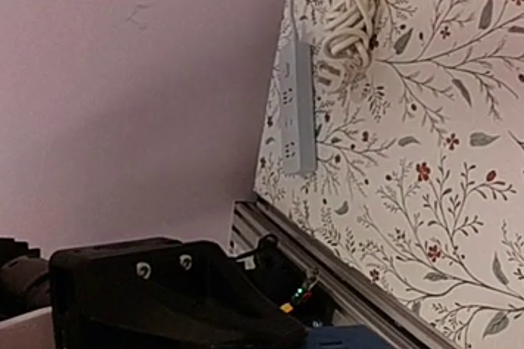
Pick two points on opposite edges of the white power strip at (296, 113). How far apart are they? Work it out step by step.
True span: about 17.6 cm
Endpoints: (294, 43), (299, 174)
Apparent span = sqrt((299 - 294)^2 + (174 - 43)^2) = 131 px
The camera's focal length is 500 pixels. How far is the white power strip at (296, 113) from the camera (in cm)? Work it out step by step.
Depth = focal length * true span / apparent span = 500 * 17.6 / 131 = 67.2 cm
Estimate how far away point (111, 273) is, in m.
0.158
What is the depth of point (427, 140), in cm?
46.8
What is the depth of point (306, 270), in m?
0.632
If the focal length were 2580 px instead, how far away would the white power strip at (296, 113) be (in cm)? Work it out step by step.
Depth = focal length * true span / apparent span = 2580 * 17.6 / 131 = 346.6 cm
